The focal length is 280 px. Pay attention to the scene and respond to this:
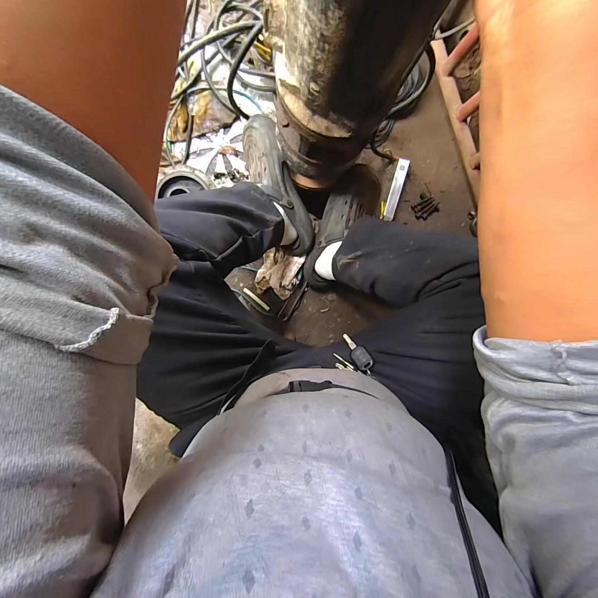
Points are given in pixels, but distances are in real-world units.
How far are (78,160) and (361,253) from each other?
476 millimetres

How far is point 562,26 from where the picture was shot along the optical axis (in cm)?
13.6

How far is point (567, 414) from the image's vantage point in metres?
0.180

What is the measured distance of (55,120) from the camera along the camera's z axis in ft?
0.353

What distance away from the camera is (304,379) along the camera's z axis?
1.186 feet

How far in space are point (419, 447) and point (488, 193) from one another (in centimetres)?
23.9

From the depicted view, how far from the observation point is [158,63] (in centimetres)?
13.8

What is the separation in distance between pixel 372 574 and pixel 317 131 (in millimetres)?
454

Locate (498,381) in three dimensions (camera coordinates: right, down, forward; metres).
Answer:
(0.156, 0.065, 0.216)

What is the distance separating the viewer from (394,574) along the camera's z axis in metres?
0.159

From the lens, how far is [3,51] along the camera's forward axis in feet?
0.311

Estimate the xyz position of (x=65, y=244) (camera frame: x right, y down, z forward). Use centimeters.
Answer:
(-9.7, -2.3, 11.4)

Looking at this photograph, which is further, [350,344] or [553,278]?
[350,344]

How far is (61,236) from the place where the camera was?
4.40 inches

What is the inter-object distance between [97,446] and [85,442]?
1.0 centimetres

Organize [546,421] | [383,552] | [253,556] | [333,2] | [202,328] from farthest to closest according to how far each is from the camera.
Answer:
[202,328]
[333,2]
[546,421]
[383,552]
[253,556]

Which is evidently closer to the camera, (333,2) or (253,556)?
(253,556)

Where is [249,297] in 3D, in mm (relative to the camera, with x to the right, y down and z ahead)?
(-135, -3, 761)

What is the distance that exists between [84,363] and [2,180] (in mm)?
71

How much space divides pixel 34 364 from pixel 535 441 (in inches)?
10.90

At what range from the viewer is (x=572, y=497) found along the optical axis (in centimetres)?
16.1

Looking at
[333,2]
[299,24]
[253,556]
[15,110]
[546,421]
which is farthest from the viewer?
[299,24]

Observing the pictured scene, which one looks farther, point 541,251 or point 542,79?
point 541,251
